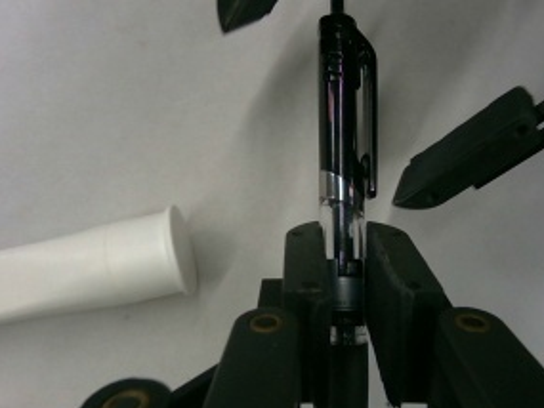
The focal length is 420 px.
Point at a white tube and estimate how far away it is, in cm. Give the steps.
Position in the image: (48, 277)
Edges: (38, 243), (52, 313)
Span in the image = √((52 - 38)² + (313 - 243)²) = 71 px
Real span ≈ 2.0 cm
Distance = focal length · real span / span in the image = 420 · 2.0 / 71 = 11.8 cm
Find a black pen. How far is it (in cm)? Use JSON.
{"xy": [344, 143], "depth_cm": 9.2}
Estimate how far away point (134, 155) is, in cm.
14.1
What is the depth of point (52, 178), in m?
0.138
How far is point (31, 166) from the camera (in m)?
0.137
